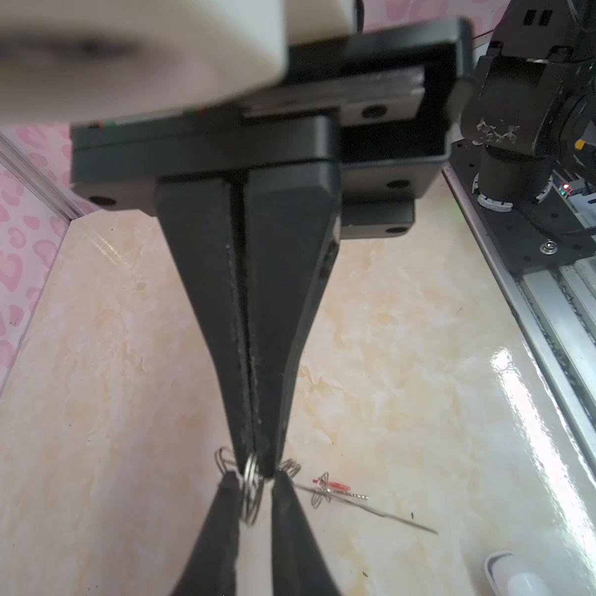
How far is the orange-red tag @ (337, 485) laterally from where the fingertips are?

Just about 8.0cm right.

Say the depth of the orange-red tag @ (337, 485).

Its depth is about 29.9cm.

